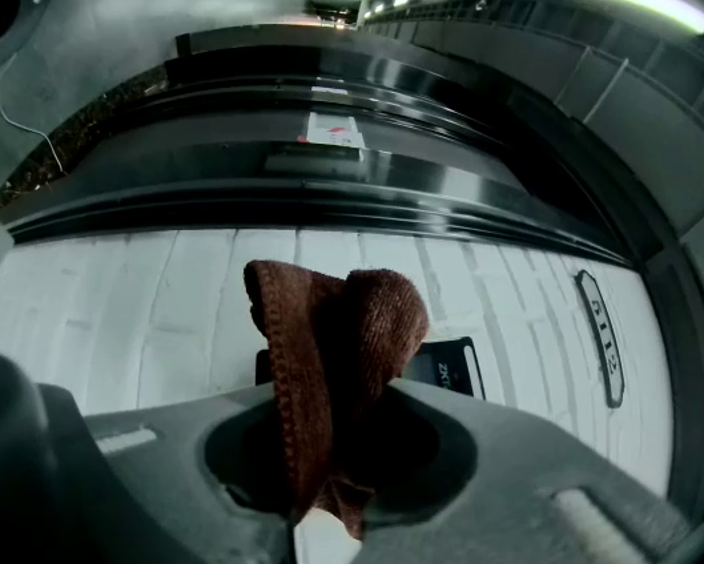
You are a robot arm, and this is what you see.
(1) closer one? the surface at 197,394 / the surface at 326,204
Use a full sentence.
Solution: Between the surface at 326,204 and the surface at 197,394, the nearer to the camera turns out to be the surface at 197,394.
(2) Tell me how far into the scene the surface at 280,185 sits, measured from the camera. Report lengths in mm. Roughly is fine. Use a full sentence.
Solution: In this image, the depth of the surface at 280,185 is roughly 160 mm.
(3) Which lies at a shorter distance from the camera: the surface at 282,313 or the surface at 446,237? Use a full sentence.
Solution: Looking at the surface at 282,313 and the surface at 446,237, what sits nearer the lens is the surface at 282,313.
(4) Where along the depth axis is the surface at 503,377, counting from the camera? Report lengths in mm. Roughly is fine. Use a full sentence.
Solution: Seen from the camera, the surface at 503,377 lies at a depth of 164 mm.
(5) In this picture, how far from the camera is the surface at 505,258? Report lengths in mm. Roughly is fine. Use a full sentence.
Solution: The image puts the surface at 505,258 at a depth of 232 mm.
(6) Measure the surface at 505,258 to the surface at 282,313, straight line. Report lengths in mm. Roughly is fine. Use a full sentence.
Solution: From the surface at 505,258 to the surface at 282,313 it is 283 mm.
